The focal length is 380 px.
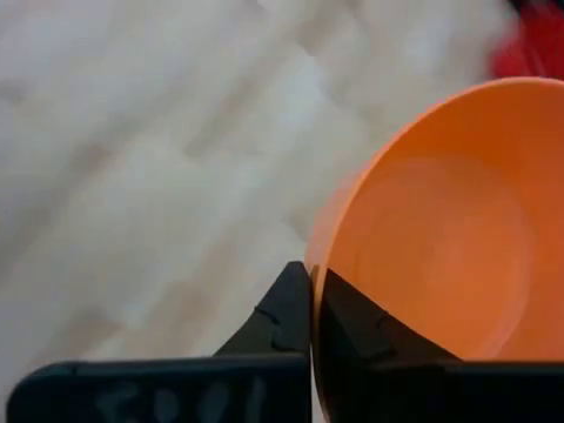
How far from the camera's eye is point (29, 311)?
9.84 inches

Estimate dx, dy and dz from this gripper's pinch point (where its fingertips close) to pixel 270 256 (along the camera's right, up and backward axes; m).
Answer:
(-0.019, -0.018, -0.214)

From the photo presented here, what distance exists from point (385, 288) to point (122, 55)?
0.266 m

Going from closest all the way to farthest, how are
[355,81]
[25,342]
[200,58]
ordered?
1. [25,342]
2. [200,58]
3. [355,81]

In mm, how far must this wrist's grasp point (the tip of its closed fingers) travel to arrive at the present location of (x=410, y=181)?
55

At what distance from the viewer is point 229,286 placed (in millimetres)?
306

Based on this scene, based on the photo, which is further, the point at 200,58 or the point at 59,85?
the point at 200,58

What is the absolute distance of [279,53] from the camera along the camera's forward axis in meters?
0.346

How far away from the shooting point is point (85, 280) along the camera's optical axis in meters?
0.265

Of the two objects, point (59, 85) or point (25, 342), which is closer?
point (25, 342)

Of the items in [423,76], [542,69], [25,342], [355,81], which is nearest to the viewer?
[25,342]

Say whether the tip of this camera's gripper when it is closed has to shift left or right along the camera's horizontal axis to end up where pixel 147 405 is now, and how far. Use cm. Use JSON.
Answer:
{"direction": "left", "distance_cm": 2.2}

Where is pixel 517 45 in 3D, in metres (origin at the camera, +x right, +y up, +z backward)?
(0.299, 0.211, -0.482)

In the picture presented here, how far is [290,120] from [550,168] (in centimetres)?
23.3

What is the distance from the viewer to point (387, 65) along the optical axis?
0.396m

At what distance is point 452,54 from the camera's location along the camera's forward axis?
1.435ft

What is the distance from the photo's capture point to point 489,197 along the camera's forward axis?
14.9cm

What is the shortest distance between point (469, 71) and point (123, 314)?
17.55 inches

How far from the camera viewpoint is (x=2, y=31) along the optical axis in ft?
0.854

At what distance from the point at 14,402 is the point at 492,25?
577 mm

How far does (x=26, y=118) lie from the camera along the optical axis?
26.1 cm

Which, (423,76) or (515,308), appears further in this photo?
(423,76)

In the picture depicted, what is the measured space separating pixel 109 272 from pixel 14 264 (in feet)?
0.194

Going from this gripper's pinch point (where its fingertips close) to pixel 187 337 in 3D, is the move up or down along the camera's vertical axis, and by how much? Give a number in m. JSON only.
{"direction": "down", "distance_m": 0.077}

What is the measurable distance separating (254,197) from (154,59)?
13.6cm

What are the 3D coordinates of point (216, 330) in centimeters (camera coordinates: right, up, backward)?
(-5.2, -9.4, -29.9)

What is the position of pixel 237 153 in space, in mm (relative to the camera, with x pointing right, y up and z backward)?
(-37, 49, -321)
